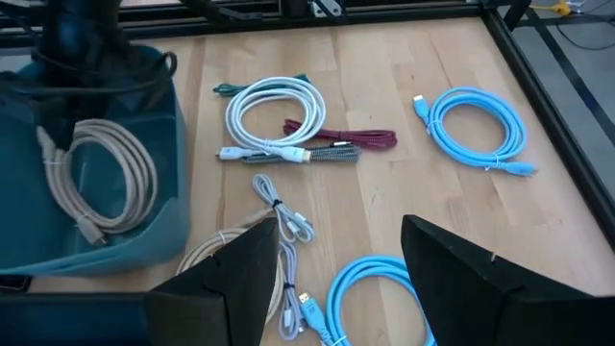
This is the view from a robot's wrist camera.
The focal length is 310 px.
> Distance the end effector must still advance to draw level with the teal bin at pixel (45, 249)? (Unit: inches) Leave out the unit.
8.0
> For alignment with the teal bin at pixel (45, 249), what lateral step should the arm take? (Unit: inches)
12.3 to the left
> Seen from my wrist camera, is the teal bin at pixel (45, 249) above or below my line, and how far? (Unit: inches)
5.8 down
